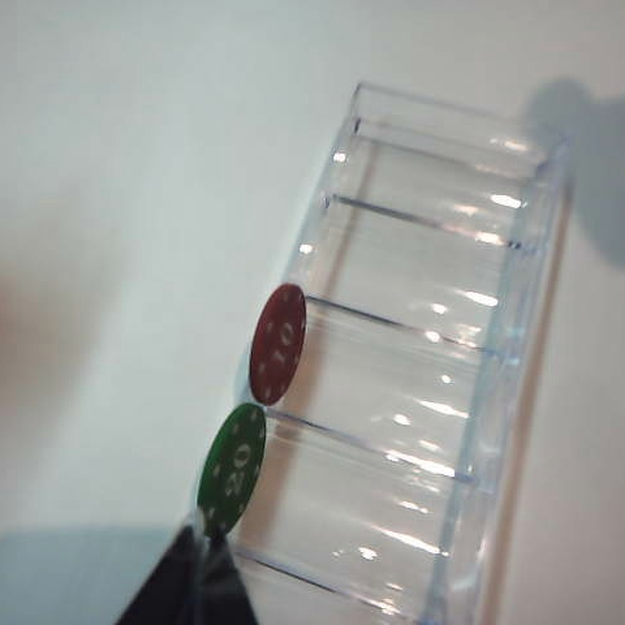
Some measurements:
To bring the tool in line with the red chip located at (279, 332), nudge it right.
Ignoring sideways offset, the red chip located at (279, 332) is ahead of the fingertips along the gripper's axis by 8.5 centimetres.
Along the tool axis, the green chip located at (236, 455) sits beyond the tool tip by 5.9 centimetres.
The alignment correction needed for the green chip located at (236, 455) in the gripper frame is 0.3 centimetres right and 3.4 centimetres down.
